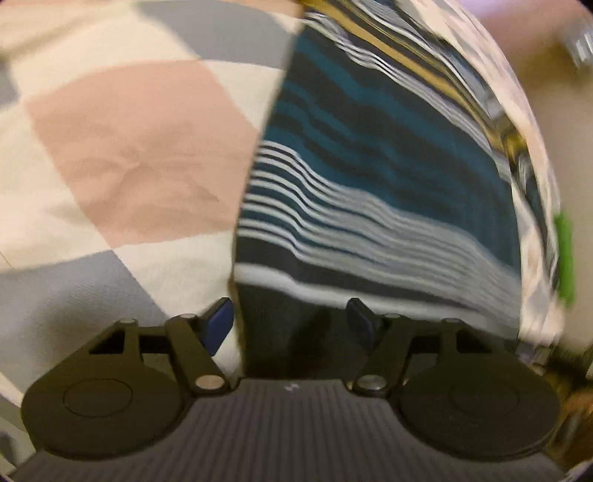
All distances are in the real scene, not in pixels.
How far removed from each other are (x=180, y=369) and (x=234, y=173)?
5.18 inches

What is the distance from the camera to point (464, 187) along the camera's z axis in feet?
0.932

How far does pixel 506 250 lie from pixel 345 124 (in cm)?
31.0

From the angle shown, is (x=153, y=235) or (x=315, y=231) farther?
(x=315, y=231)

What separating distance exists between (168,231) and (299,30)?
236 millimetres

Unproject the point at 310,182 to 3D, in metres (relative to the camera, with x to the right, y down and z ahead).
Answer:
(0.012, -0.042, 0.193)

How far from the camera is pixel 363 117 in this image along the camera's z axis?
230 millimetres

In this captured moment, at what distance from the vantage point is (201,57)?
17.5cm

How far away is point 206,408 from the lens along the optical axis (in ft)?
0.171

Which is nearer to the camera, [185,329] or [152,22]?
[185,329]

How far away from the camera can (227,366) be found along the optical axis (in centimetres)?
14.9

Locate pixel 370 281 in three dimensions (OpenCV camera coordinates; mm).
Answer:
(57, 29, 200)

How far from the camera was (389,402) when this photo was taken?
5.5 centimetres

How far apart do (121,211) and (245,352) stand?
0.361ft

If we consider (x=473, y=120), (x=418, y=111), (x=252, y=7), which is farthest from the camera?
(x=473, y=120)

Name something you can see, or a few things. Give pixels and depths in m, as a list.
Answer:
- checked blanket (122, 148): 0.143 m

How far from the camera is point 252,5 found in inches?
8.25

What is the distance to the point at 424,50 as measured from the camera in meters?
0.342
